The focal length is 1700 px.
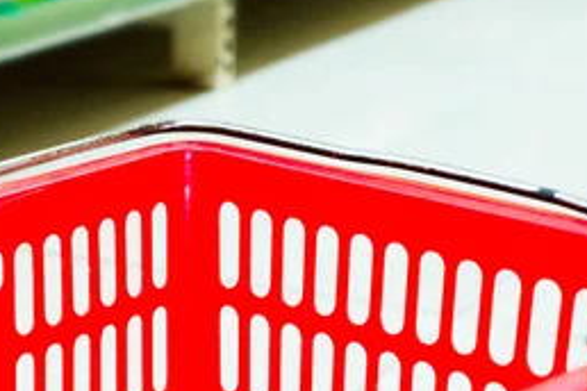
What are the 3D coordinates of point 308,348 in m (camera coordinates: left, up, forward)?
(-0.01, -0.11, 1.17)

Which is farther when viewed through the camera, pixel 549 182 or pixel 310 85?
pixel 310 85

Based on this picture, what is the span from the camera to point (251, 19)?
4020mm

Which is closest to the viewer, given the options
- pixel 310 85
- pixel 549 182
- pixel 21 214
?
pixel 21 214

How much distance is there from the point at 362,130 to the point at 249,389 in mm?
1738

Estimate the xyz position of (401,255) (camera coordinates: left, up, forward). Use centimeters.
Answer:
(-14, -8, 221)

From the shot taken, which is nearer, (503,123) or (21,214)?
(21,214)

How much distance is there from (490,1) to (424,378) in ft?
7.83

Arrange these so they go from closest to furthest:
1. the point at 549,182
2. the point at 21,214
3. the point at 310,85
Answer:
the point at 21,214 → the point at 549,182 → the point at 310,85

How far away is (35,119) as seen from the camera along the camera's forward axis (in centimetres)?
305

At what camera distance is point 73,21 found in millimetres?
2773

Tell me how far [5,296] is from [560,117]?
212cm

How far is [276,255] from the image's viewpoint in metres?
1.20

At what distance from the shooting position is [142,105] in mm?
3134

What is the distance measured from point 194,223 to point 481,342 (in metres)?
0.24

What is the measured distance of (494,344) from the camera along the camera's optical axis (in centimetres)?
224

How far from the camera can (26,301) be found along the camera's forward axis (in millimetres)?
2054

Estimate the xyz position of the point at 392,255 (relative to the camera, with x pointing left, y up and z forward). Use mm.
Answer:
(-128, -78, 2226)

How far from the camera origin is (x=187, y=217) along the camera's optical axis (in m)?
1.22

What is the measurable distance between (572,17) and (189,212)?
300 cm

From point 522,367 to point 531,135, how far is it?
1.92m

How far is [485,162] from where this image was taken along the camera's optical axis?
9.15 feet

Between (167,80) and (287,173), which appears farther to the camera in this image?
(167,80)
